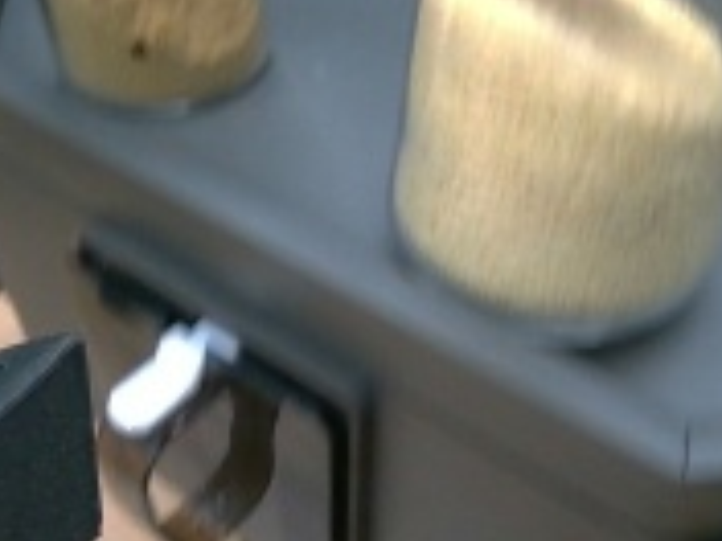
How far back from the lens is the spot at pixel (x=371, y=338), in inches? Leave out the unit.
6.1
Which is closer: the spot at pixel (x=88, y=71), the spot at pixel (x=666, y=125)?
spot at pixel (x=666, y=125)
How far is the spot at pixel (x=588, y=116) from me, looking through this camera, in inches? Leave out the unit.
6.1
Estimate depth: the spot at pixel (x=268, y=260). Answer in inches. Leave out the unit.
6.3
Looking at this photo, what's the depth of the spot at pixel (x=182, y=383), in inches? Leave out the unit.
6.6
Give me the range from the camera to the spot at pixel (x=547, y=34). Answer in inches. Leave out the unit.
6.0
